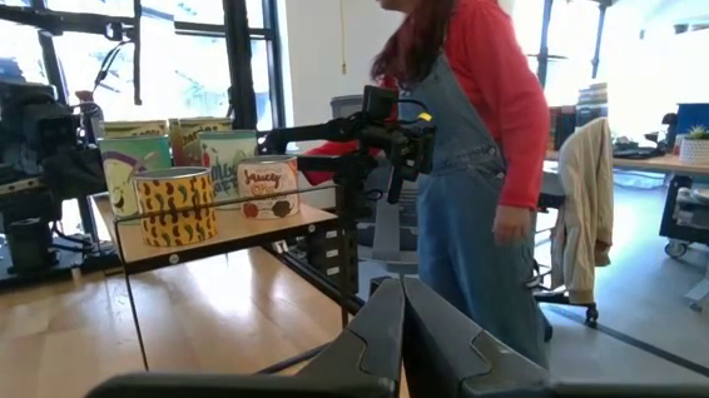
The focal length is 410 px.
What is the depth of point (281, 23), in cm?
252.1
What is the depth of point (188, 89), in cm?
241.6
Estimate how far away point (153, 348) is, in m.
0.469
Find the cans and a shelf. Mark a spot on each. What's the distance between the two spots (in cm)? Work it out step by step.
Cans: pixel (178, 202), depth ≈ 33.1 cm
Shelf: pixel (228, 234), depth ≈ 37.9 cm
Gap in the image plane ≈ 3.7 cm
Depth gap = 37.9 - 33.1 = 4.8 cm
Distance = √(gap in the image plane² + depth gap²) = √(3.7² + 4.8²) = 6.1 cm
